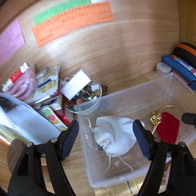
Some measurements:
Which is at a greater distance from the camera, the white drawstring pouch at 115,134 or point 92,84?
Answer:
Point 92,84.
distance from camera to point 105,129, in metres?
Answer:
0.16 metres.
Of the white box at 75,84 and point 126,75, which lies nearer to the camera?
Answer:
The white box at 75,84.
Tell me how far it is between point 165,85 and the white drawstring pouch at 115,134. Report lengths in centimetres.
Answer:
19 centimetres.
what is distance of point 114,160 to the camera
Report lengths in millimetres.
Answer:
158 millimetres.
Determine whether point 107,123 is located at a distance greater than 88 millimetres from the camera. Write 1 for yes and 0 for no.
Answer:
1
